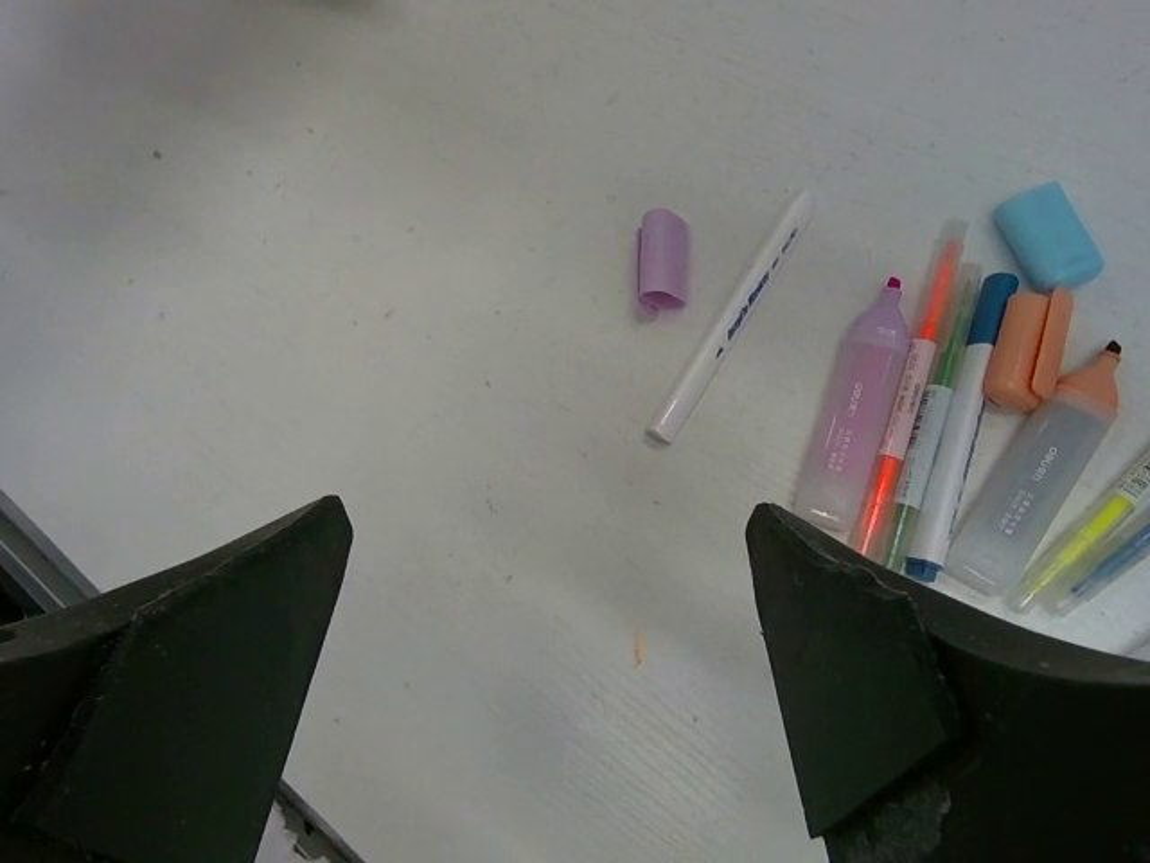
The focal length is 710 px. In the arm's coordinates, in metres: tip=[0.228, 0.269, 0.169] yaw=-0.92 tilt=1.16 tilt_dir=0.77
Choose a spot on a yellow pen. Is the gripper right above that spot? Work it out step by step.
Yellow pen: pixel (1095, 533)
Where the gripper would land: (659, 571)
Offset right in the image ≈ 0.158 m
Offset up in the image ≈ 0.011 m
Image right, in the arm's axes = (cos(yaw), sin(yaw)) = (cos(-0.92), sin(-0.92)) = (0.606, -0.796)
Image up, in the arm's axes = (-sin(yaw), cos(yaw)) = (0.796, 0.606)
Move = offset right · image right + offset up · image up = 0.158 · (0.606, -0.796) + 0.011 · (0.796, 0.606) = (0.105, -0.119) m
Goal = tip + move = (0.228, 0.269) + (0.105, -0.119) = (0.333, 0.150) m
Length of the move = √(0.105² + (-0.119)²) = 0.159 m
Lined up (within 0.02 m)? 0.159 ≥ 0.02, so no
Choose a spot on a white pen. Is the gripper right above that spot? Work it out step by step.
White pen: pixel (732, 319)
Where the gripper would land: (659, 571)
Offset right in the image ≈ 0.035 m
Offset up in the image ≈ 0.103 m
Image right, in the arm's axes = (cos(yaw), sin(yaw)) = (cos(-0.92), sin(-0.92)) = (0.606, -0.796)
Image up, in the arm's axes = (-sin(yaw), cos(yaw)) = (0.796, 0.606)
Move = offset right · image right + offset up · image up = 0.035 · (0.606, -0.796) + 0.103 · (0.796, 0.606) = (0.103, 0.035) m
Goal = tip + move = (0.228, 0.269) + (0.103, 0.035) = (0.331, 0.304) m
Length of the move = √(0.103² + 0.035²) = 0.109 m
Lined up (within 0.02 m)? 0.109 ≥ 0.02, so no
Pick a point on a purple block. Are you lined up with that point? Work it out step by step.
Purple block: pixel (663, 261)
Where the gripper would land: (659, 571)
Offset right in the image ≈ 0.009 m
Offset up in the image ≈ 0.127 m
Image right, in the arm's axes = (cos(yaw), sin(yaw)) = (cos(-0.92), sin(-0.92)) = (0.606, -0.796)
Image up, in the arm's axes = (-sin(yaw), cos(yaw)) = (0.796, 0.606)
Move = offset right · image right + offset up · image up = 0.009 · (0.606, -0.796) + 0.127 · (0.796, 0.606) = (0.107, 0.070) m
Goal = tip + move = (0.228, 0.269) + (0.107, 0.070) = (0.335, 0.339) m
Length of the move = √(0.107² + 0.070²) = 0.128 m
Lined up (within 0.02 m)? 0.128 ≥ 0.02, so no
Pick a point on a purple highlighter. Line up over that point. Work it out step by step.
Purple highlighter: pixel (854, 410)
Where the gripper would land: (659, 571)
Offset right in the image ≈ 0.079 m
Offset up in the image ≈ 0.059 m
Image right, in the arm's axes = (cos(yaw), sin(yaw)) = (cos(-0.92), sin(-0.92)) = (0.606, -0.796)
Image up, in the arm's axes = (-sin(yaw), cos(yaw)) = (0.796, 0.606)
Move = offset right · image right + offset up · image up = 0.079 · (0.606, -0.796) + 0.059 · (0.796, 0.606) = (0.095, -0.027) m
Goal = tip + move = (0.228, 0.269) + (0.095, -0.027) = (0.323, 0.242) m
Length of the move = √(0.095² + (-0.027)²) = 0.099 m
Lined up before the move (within 0.02 m)? 0.099 ≥ 0.02, so no
